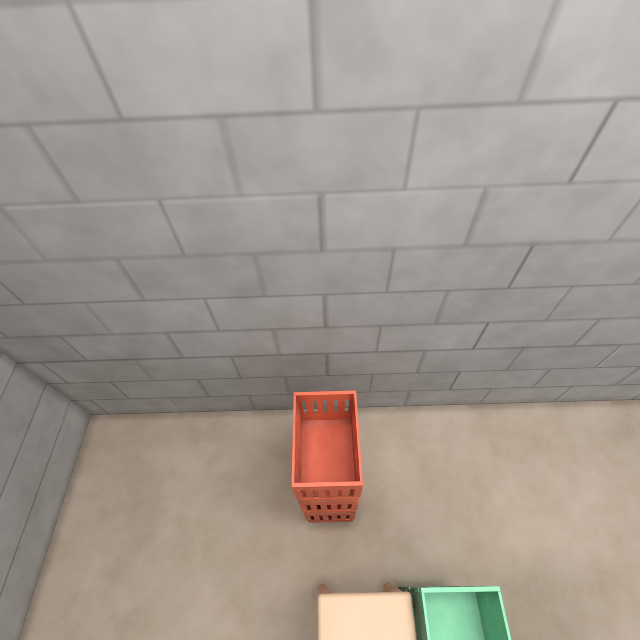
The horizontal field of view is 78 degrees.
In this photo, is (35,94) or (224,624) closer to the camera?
(35,94)

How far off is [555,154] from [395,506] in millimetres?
1578

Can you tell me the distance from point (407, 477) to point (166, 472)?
1.190 meters

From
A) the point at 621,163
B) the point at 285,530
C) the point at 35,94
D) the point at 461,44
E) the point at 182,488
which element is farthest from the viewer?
the point at 182,488

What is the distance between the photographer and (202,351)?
5.212 ft

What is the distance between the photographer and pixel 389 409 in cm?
210.4

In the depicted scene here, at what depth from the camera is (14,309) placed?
1.332 m

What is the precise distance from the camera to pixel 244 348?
5.164ft

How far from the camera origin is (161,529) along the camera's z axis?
1.818m

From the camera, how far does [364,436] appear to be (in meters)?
2.027

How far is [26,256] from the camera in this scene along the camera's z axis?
1.122m

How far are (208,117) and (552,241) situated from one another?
3.121 ft

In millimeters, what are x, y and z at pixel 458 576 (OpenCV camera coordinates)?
(591, 1094, 1679)

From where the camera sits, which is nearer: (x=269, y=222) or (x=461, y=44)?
(x=461, y=44)

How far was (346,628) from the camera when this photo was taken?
112.1 centimetres

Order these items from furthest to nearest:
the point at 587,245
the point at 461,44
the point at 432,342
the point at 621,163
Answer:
the point at 432,342 > the point at 587,245 > the point at 621,163 > the point at 461,44

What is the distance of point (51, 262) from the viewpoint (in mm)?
1145

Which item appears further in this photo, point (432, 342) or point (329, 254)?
point (432, 342)

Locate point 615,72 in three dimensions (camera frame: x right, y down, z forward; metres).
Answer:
(0.556, -0.466, 0.741)

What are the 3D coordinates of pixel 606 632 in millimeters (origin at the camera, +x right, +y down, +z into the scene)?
(1135, 1238, 1559)

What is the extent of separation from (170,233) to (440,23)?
77.1 centimetres

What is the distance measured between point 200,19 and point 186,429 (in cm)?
185.5

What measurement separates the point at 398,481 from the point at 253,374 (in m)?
0.873
